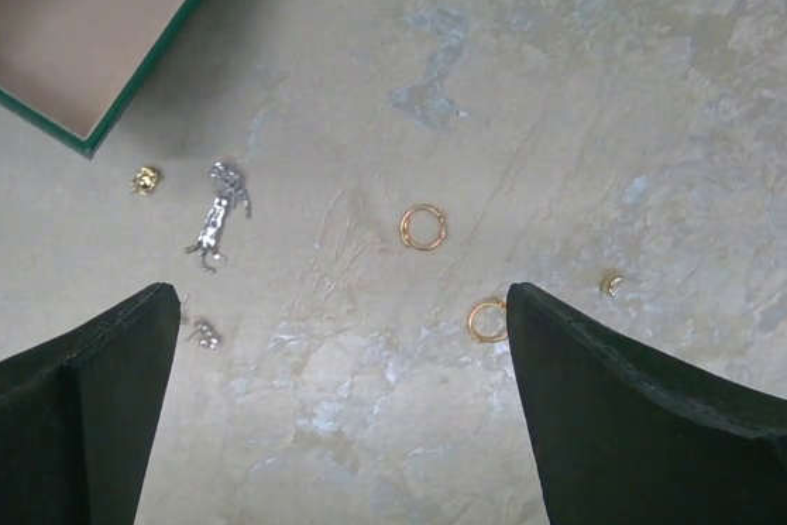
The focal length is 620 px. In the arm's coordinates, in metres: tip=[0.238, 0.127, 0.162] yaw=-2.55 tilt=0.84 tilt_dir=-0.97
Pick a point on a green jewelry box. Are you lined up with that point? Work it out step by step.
Green jewelry box: at (55, 28)
Going straight down, the gripper lands at: (345, 246)
Offset right in the picture ≈ -0.113 m
Offset up in the picture ≈ 0.089 m
Picture right, in the arm's axes = (cos(yaw), sin(yaw)) = (cos(-2.55), sin(-2.55)) = (-0.830, -0.558)
Picture up, in the arm's axes = (-sin(yaw), cos(yaw)) = (0.558, -0.830)
Move = offset right * picture right + offset up * picture up = -0.113 * (-0.830, -0.558) + 0.089 * (0.558, -0.830) = (0.143, -0.011) m
Target = tip + move = (0.238, 0.127) + (0.143, -0.011) = (0.381, 0.116) m
Distance to move = sqrt(0.143^2 + (-0.011)^2) = 0.143 m
Lined up (within 0.02 m)? 0.143 >= 0.02, so no
